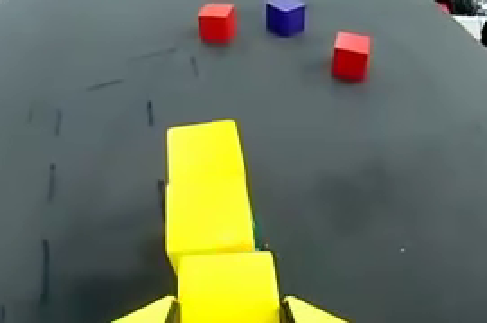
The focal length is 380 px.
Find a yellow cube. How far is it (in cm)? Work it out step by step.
Position in the image: (205, 212)
Endpoints: (165, 226), (251, 217)
Span in pixels = √((251 - 165)² + (226 - 217)²) = 86 px
Real span ≈ 3.1 cm
Depth = focal length · real span / span in pixels = 380 · 3.1 / 86 = 13.7 cm
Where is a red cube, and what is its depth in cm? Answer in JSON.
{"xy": [353, 47], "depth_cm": 30.6}
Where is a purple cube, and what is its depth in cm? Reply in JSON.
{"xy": [286, 11], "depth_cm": 35.6}
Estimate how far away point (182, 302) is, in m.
0.11
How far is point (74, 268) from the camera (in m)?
0.22
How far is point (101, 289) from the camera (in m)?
0.21
